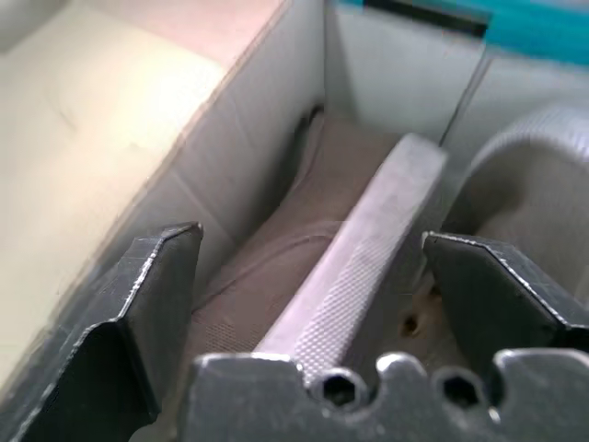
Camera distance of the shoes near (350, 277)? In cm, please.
14.1 cm.
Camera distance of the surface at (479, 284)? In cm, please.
7.7 cm.
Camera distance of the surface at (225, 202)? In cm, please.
17.4 cm.
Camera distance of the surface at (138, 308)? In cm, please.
6.1 cm.
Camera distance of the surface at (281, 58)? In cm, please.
17.6 cm.
